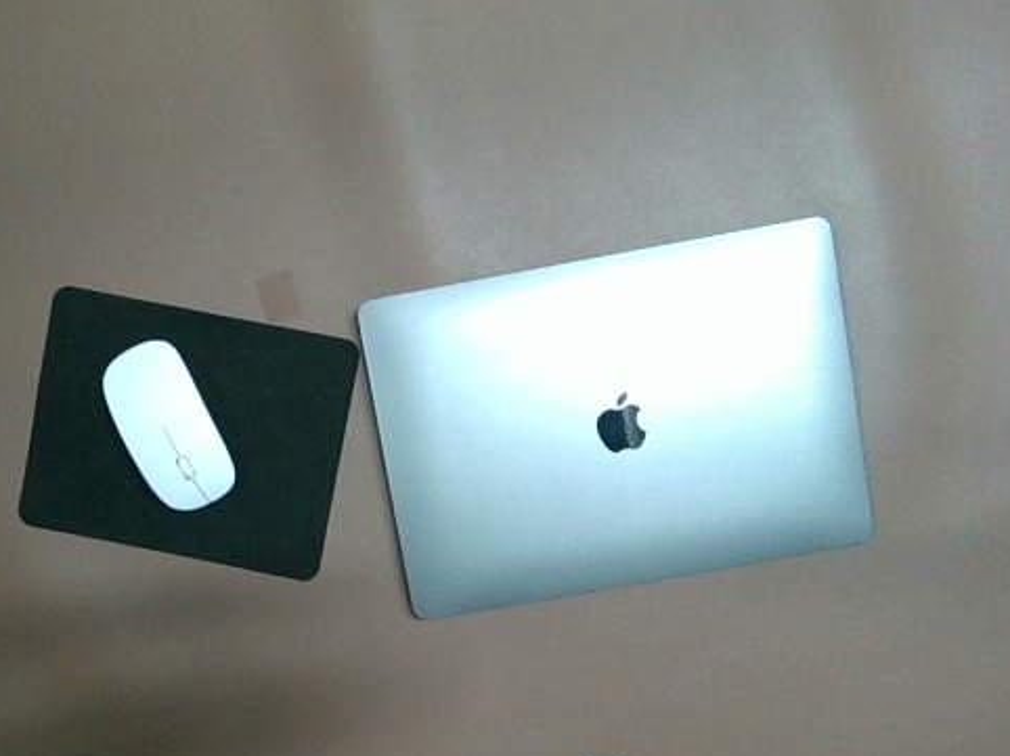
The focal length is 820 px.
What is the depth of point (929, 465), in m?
0.522
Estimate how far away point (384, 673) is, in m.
0.548
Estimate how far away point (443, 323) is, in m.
0.521
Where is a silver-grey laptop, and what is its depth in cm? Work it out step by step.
Position in the image: (600, 424)
Opposite edges: (386, 462), (852, 377)
Size in the image = √((852 − 386)² + (462 − 377)²) = 474 px
True size ≈ 30.3 cm
Depth = focal length × true size / size in the image = 820 × 30.3 / 474 = 52.4 cm
